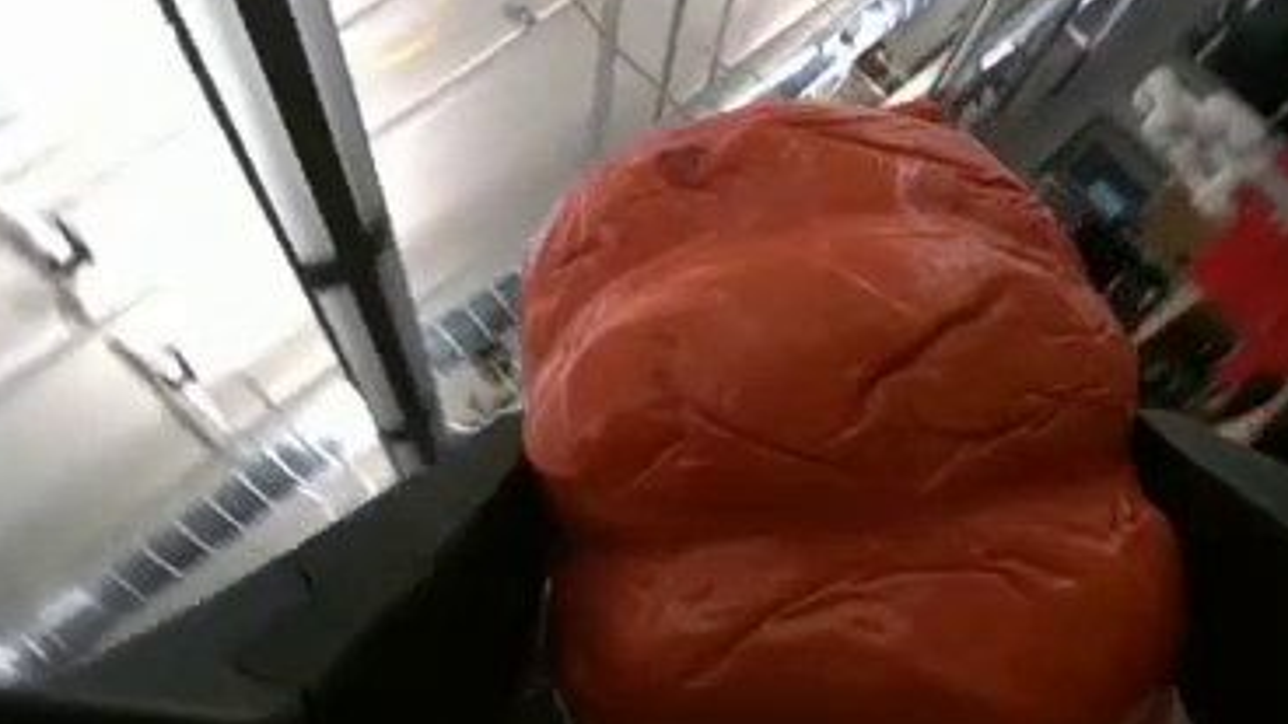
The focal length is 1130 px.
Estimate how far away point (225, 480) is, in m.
4.003
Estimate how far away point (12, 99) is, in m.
2.402
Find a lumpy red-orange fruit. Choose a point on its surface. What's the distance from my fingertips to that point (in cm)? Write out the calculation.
Where the fingertips would meet: at (832, 455), depth: about 10.9 cm
Lumpy red-orange fruit: at (841, 505), depth: about 8.8 cm
Ahead = object depth - fingertip depth = 8.8 - 10.9 = -2.1 cm
Right of the fingertips: about -0.1 cm
Down from the fingertips: about 0.0 cm
Total distance = sqrt(ahead^2 + right^2 + down^2) = sqrt((-2.1)^2 + (-0.1)^2 + 0.0^2) = 2.1 cm
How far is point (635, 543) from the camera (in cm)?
9.0
